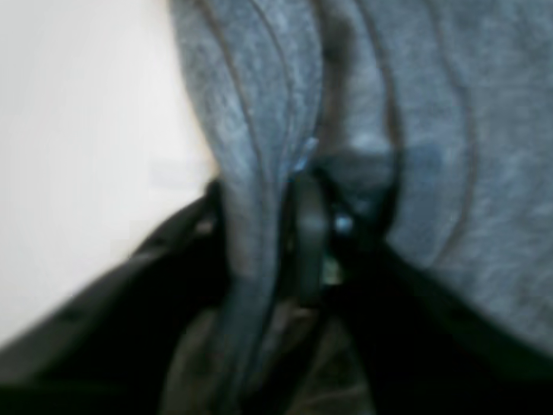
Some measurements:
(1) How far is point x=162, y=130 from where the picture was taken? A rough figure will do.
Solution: 0.10 m
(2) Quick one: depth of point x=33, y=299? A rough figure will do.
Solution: 0.12 m
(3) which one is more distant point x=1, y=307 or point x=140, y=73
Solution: point x=1, y=307
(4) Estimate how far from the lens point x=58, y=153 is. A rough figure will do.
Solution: 0.10 m
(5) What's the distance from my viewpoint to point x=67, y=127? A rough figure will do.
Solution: 0.10 m
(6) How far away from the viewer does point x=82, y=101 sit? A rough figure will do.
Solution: 0.10 m
